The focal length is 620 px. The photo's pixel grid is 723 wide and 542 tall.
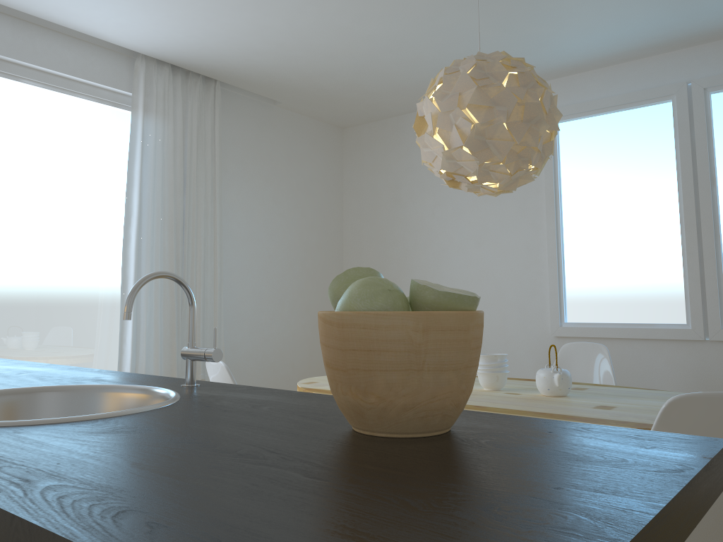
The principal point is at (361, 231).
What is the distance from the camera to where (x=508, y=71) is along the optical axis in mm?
2543

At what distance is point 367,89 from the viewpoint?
4.64 m

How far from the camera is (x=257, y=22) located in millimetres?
3535

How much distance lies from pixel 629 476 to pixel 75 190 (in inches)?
149

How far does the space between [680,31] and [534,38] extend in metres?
0.84

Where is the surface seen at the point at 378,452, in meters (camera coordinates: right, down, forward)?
(0.02, 0.22, 0.64)

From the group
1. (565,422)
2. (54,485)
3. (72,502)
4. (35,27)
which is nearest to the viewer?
(72,502)

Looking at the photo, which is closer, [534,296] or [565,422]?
[565,422]

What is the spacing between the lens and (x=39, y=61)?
355 centimetres

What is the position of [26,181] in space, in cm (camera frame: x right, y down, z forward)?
(-189, -28, 353)

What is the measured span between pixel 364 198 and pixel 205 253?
1.64 metres

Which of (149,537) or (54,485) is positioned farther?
(54,485)

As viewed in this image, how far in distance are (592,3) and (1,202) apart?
338cm

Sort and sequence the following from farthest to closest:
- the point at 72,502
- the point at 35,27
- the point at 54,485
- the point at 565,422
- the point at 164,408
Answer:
the point at 35,27 → the point at 164,408 → the point at 565,422 → the point at 54,485 → the point at 72,502

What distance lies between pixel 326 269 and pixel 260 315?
0.84 meters

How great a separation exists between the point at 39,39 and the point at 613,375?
12.1 feet

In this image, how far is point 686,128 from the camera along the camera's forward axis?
3826mm

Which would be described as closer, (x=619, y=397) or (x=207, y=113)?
(x=619, y=397)

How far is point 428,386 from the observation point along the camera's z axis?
0.68 meters

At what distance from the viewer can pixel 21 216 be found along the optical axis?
350 cm

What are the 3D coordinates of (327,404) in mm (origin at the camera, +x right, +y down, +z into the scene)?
(-52, 262, 947)

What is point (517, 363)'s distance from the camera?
14.5ft

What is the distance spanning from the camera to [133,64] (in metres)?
4.03
